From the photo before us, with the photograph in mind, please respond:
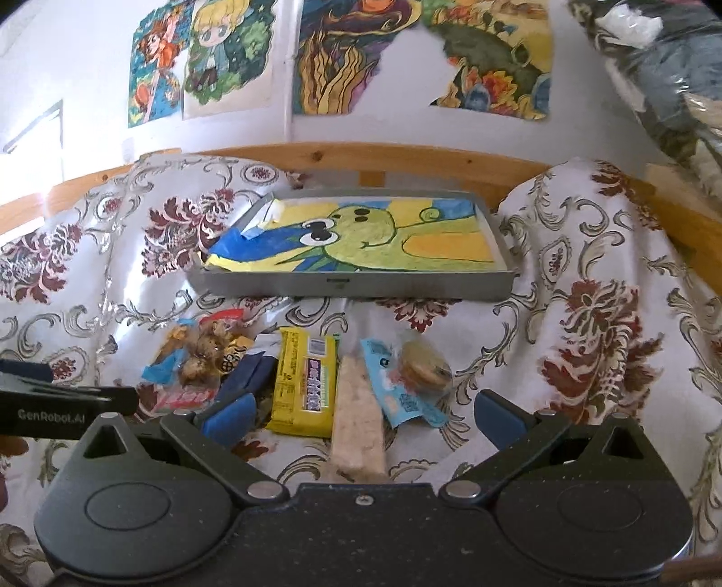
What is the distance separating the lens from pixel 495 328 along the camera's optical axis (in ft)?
1.031

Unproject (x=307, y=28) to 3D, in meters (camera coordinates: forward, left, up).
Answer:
(0.516, 0.120, 0.595)

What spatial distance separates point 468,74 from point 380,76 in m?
0.173

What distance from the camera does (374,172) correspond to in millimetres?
585

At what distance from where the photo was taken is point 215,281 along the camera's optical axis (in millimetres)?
361

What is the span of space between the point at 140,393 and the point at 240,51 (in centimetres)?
73.4

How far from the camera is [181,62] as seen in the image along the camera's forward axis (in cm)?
58.4

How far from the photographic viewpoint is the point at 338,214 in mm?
517

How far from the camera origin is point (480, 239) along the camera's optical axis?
43.7 cm

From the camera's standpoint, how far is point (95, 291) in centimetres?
34.7

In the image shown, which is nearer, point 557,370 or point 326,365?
point 557,370

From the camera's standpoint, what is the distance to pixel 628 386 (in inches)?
7.38

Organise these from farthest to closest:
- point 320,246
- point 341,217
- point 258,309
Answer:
point 341,217 → point 320,246 → point 258,309

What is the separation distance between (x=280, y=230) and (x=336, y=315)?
0.213 meters

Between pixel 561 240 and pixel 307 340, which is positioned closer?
pixel 307 340

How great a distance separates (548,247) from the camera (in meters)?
0.379

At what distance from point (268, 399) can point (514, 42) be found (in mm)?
724

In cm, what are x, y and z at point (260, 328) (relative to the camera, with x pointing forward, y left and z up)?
(33.6, 10.8, -1.7)

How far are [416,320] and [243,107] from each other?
2.101 feet

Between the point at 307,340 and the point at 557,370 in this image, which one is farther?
the point at 307,340

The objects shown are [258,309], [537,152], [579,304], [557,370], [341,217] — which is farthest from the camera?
[537,152]

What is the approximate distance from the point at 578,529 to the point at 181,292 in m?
0.430

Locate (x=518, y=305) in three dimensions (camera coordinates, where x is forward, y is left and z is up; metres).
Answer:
(0.324, -0.158, 0.006)
